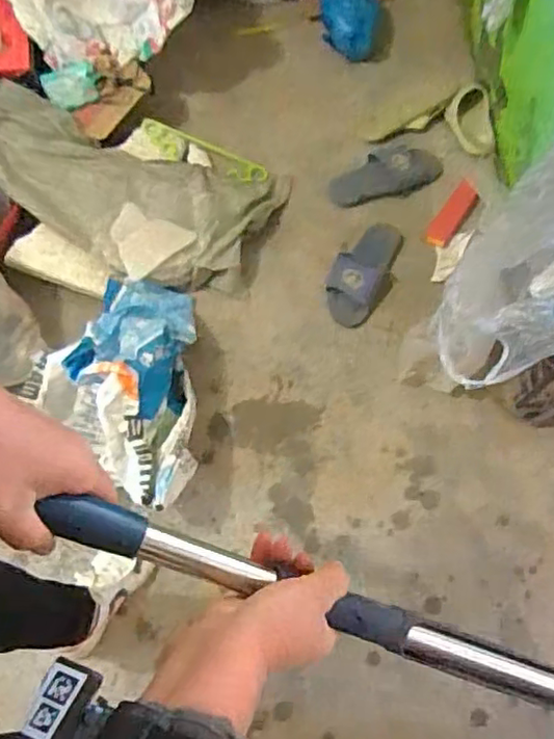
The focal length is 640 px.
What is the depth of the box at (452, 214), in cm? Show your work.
Edge pixels: (473, 185), (429, 245)
True size ≈ 17.7 cm
Size in pixels = √((473 − 429)² + (245 − 185)²) = 74 px
Distance from the camera = focal length × true size / size in pixels = 640 × 17.7 / 74 = 153.1 cm
